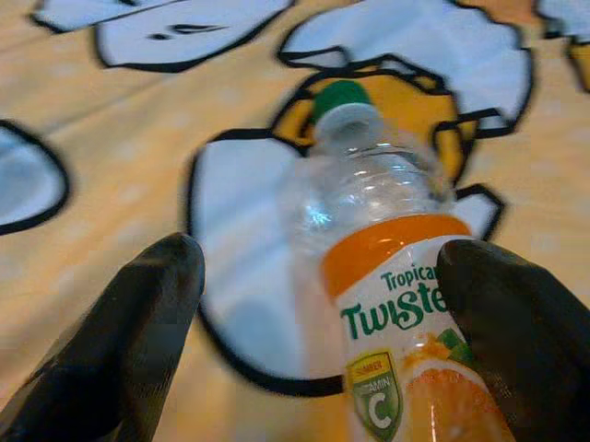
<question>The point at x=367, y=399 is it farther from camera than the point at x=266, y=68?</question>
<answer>No.</answer>
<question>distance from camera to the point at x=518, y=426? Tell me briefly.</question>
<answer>2.9 in.</answer>
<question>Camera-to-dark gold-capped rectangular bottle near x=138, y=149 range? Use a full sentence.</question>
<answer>I can't tell, because I don't see any dark gold-capped rectangular bottle.</answer>
